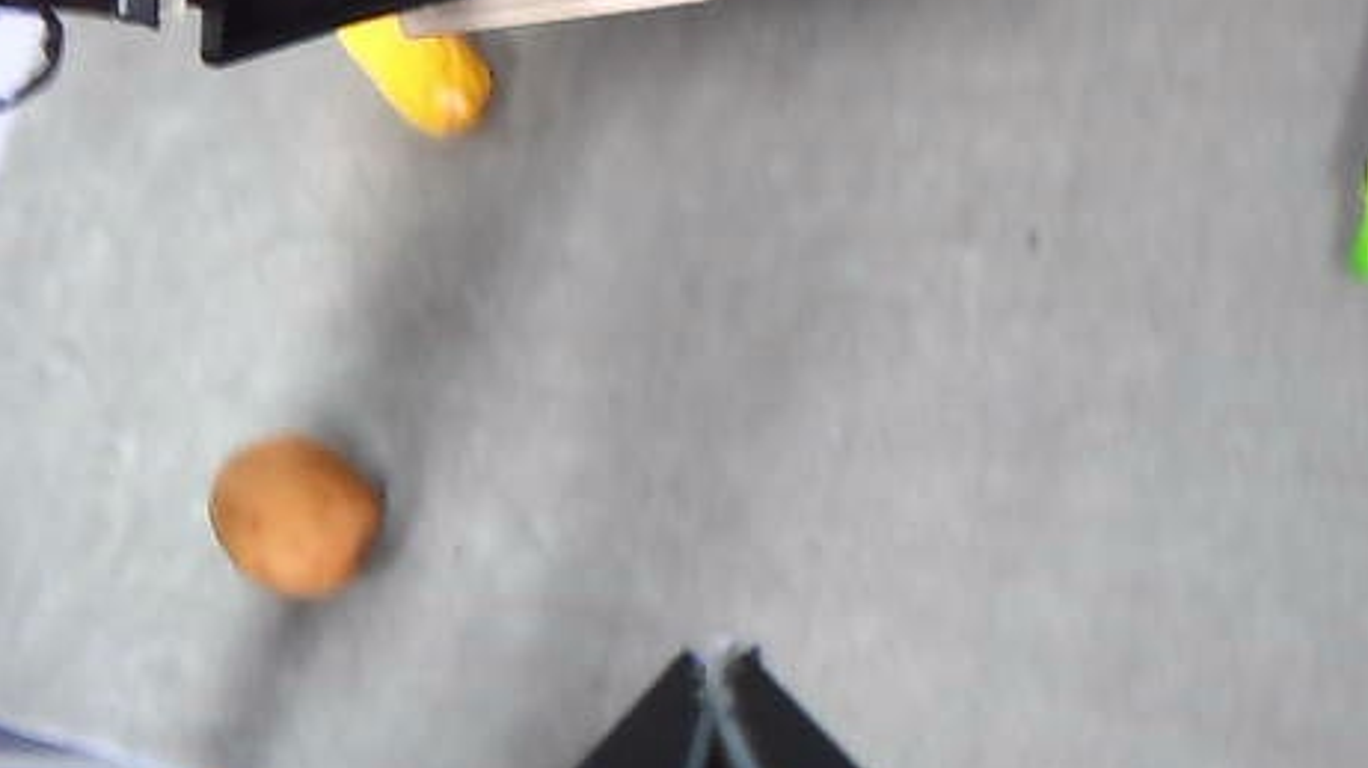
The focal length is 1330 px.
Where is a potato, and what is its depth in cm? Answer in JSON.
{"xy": [298, 514], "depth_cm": 56.1}
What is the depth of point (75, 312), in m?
0.798
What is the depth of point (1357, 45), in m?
0.405
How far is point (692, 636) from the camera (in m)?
0.490
